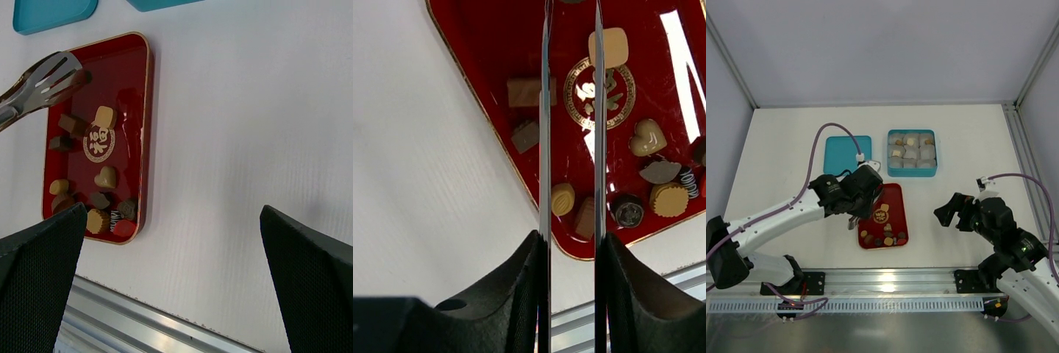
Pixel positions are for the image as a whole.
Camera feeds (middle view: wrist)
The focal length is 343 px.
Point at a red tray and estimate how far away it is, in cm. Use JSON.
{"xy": [475, 25], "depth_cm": 23.6}
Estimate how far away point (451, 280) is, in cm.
30.7
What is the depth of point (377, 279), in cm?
30.1
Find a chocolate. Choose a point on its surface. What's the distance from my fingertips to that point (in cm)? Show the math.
Where the fingertips would meet: at (572, 241), depth ≈ 14.9 cm
Chocolate: at (649, 140), depth ≈ 26.3 cm
Forward = object depth − fingertip depth = 26.3 − 14.9 = 11.4 cm
Right of the fingertips ≈ 5.7 cm
Down from the fingertips ≈ -6.4 cm
Straight-line distance = √(forward² + right² + down²) = √(11.4² + 5.7² + (-6.4)²) = 14.3 cm
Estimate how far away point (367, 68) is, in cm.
24.1
